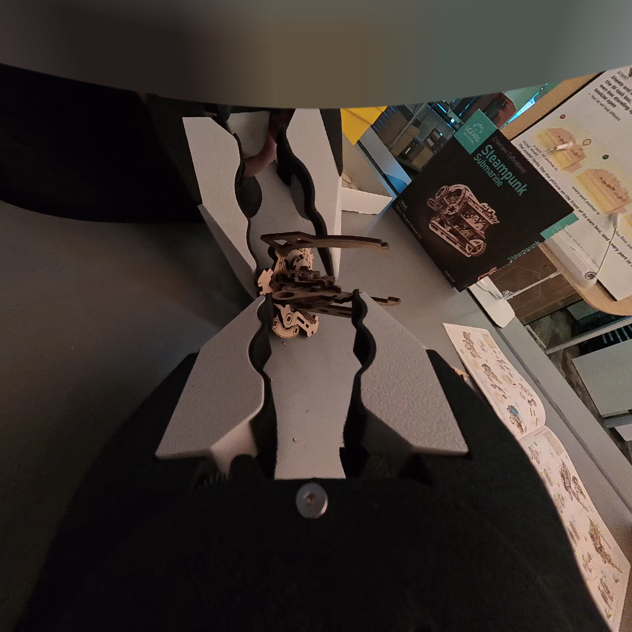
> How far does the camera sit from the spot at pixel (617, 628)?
23.1cm
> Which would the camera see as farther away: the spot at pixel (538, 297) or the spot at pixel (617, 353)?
the spot at pixel (617, 353)
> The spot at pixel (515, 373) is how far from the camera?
38.8cm
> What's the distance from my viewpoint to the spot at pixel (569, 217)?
33.3cm
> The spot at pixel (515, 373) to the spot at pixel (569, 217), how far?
21.6cm
